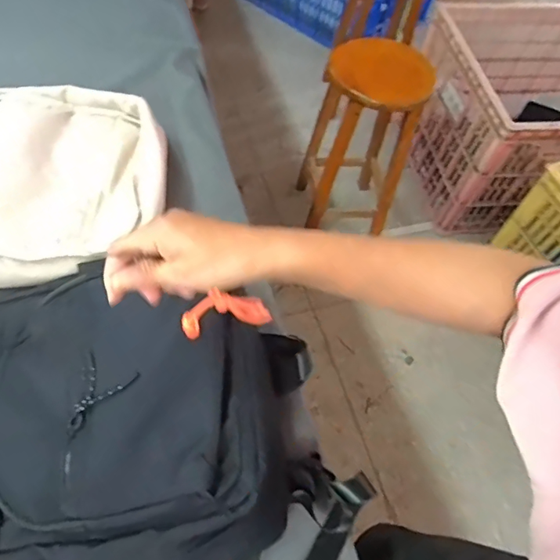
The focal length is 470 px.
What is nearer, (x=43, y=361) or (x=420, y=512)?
(x=43, y=361)

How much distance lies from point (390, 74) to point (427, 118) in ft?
2.073

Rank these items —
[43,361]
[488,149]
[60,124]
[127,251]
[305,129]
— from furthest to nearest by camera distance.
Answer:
[305,129], [488,149], [60,124], [43,361], [127,251]

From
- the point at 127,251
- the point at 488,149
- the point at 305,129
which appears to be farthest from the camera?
the point at 305,129

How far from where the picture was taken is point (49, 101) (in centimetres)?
65.9

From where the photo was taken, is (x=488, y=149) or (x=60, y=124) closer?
(x=60, y=124)

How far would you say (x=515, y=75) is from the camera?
2.166 meters

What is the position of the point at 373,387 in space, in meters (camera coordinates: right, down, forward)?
(0.289, 0.334, 1.497)

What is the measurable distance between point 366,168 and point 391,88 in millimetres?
506

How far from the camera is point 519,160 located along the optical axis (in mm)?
1555

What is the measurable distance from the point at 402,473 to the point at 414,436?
13.0 cm

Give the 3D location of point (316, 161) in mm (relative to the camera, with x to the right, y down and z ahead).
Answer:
(129, -436, 1736)

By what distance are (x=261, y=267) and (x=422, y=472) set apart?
49.87 inches

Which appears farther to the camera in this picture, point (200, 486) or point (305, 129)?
point (305, 129)

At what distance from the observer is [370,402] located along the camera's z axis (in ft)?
4.826

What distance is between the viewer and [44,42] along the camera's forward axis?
0.877 m

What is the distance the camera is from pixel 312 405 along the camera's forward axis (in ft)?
4.574

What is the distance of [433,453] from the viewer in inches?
56.65

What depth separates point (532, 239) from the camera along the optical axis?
4.678 ft

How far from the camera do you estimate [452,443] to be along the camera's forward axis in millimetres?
1455

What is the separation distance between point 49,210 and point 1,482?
310 mm

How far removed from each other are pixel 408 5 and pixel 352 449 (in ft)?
6.084

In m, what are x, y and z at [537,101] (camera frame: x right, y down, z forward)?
(1.160, -0.810, 2.200)
